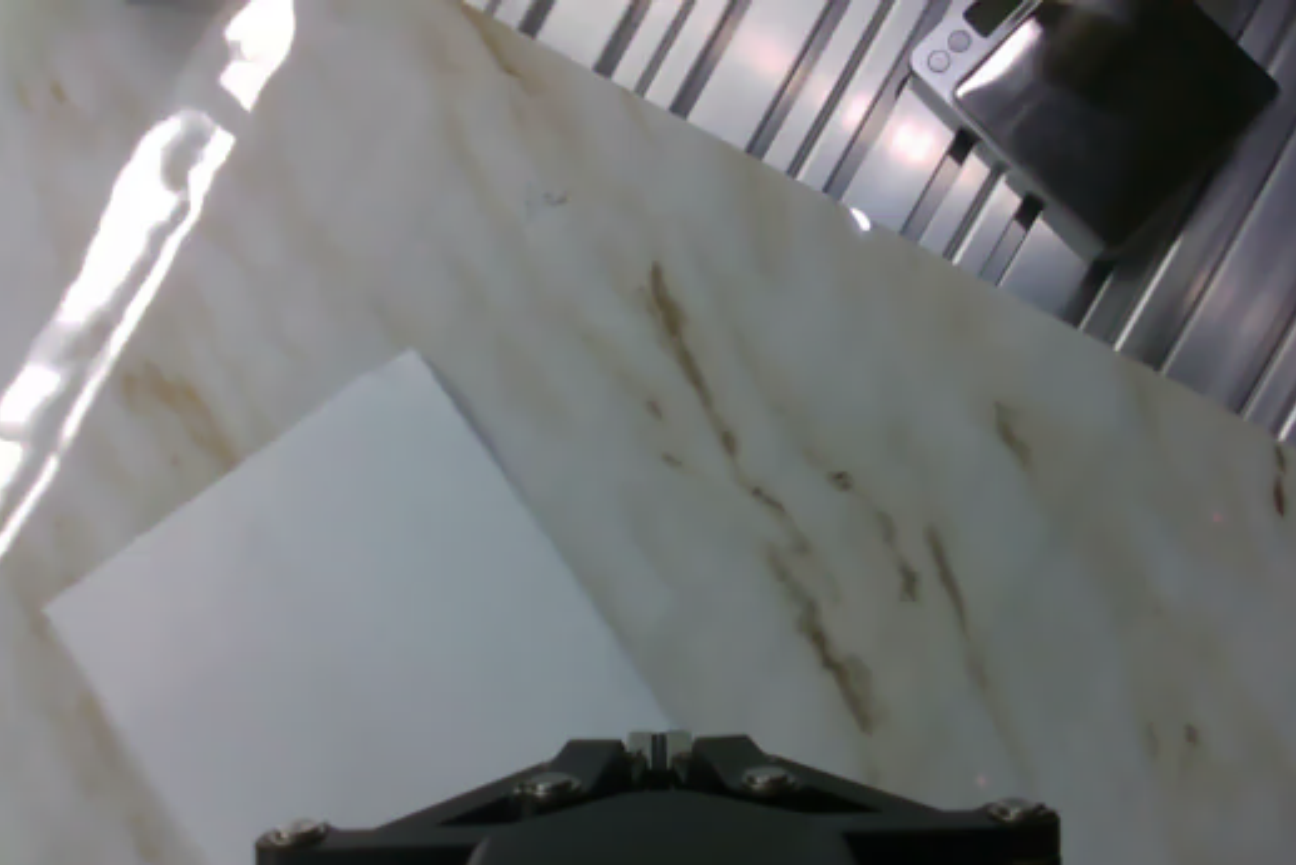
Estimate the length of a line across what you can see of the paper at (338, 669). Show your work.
Actual size ≈ 21.4 cm
Endpoints: (157, 790), (541, 535)
Size in pixels = √((541 − 157)² + (790 − 535)²) = 461 px
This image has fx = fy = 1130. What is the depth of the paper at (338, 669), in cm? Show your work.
Depth = focal length × actual size / size in pixels = 1130 × 21.4 / 461 = 52.5 cm
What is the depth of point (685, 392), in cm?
51.8
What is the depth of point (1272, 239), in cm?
50.5
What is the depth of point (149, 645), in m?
0.531
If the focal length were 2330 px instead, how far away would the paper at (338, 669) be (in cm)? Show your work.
Depth = focal length × actual size / size in pixels = 2330 × 21.4 / 461 = 108.2 cm
